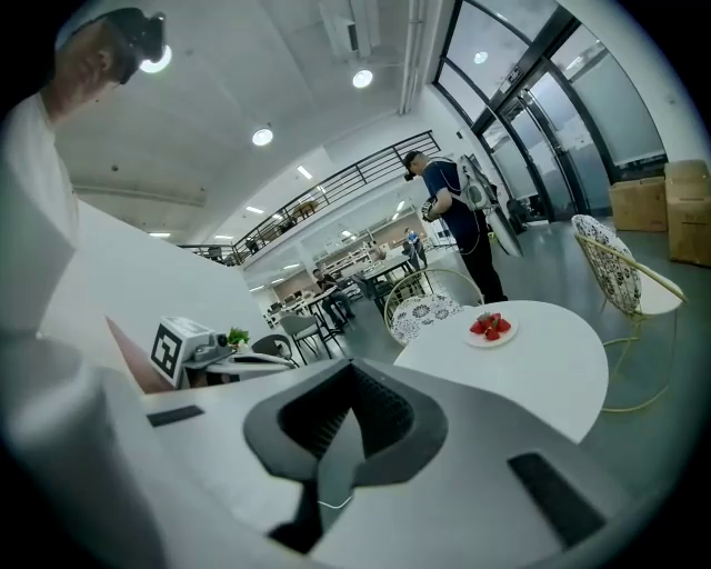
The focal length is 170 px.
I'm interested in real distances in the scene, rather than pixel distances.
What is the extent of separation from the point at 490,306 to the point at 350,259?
462.5 cm

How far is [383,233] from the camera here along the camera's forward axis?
5.415 metres

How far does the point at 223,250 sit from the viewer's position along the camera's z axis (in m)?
5.038

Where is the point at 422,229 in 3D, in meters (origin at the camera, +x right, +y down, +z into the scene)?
(2.268, -1.733, 5.283)

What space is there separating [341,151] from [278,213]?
2869 mm

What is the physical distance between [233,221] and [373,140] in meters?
5.503

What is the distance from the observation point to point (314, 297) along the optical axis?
2.859m

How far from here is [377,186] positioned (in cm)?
438.6

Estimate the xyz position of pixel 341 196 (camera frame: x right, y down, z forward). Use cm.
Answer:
(-41.4, -258.4, 477.4)

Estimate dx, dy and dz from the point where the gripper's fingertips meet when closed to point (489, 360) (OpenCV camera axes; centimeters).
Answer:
(30.0, 12.1, 18.2)

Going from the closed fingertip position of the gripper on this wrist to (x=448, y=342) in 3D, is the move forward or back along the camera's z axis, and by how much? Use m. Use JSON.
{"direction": "forward", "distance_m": 0.316}

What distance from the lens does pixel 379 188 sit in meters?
4.438

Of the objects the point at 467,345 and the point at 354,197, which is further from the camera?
the point at 354,197

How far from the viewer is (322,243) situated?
5265 mm

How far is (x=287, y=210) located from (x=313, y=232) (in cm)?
132.4

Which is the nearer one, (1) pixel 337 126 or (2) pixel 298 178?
(1) pixel 337 126

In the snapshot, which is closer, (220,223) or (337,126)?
(337,126)

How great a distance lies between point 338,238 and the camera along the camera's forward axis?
5223 mm

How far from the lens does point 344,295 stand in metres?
3.509

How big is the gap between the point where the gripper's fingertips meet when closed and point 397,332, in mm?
855

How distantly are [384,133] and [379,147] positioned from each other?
0.508 meters

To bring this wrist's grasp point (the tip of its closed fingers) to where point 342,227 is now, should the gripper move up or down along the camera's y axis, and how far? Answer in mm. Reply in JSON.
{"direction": "up", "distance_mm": 1725}

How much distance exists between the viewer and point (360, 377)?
0.292 feet

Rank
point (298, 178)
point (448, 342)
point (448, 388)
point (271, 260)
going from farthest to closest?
point (271, 260) > point (298, 178) > point (448, 342) > point (448, 388)

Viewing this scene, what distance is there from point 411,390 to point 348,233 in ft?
17.562

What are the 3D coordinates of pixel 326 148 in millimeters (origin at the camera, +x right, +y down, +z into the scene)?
(-904, -4115, 4367)

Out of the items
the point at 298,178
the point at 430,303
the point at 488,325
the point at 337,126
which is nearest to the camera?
the point at 488,325
